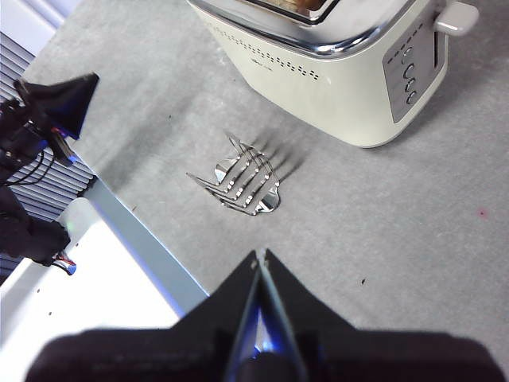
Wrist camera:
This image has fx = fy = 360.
<question>Quick one: is the rack at <241, 184> leftward of the tool tip?
(A) Yes
(B) No</question>
<answer>A</answer>
<question>How far to go forward till I'm level with the rack at <241, 184>?
(A) 17 centimetres
(B) 24 centimetres
(C) 35 centimetres</question>
<answer>C</answer>
